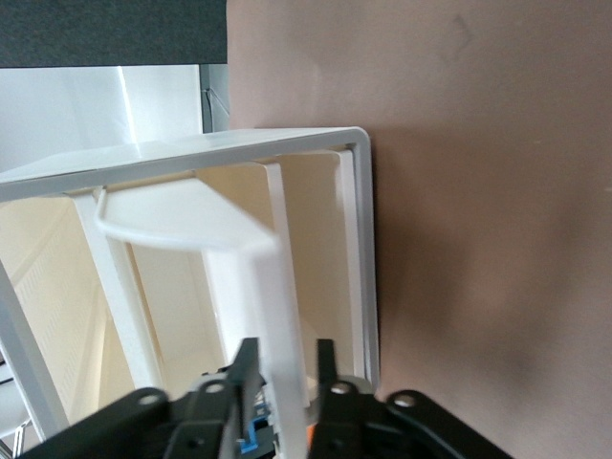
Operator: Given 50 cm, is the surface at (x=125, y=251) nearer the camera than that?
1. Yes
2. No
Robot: 1
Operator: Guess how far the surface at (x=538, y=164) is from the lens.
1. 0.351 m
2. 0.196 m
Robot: 2
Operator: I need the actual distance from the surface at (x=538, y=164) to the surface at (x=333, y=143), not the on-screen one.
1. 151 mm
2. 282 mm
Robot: 1
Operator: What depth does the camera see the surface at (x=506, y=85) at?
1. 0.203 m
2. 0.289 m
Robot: 1
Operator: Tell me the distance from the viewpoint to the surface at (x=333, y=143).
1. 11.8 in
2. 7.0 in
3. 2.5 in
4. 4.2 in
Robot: 1
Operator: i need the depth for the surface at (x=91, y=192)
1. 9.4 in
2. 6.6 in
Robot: 1
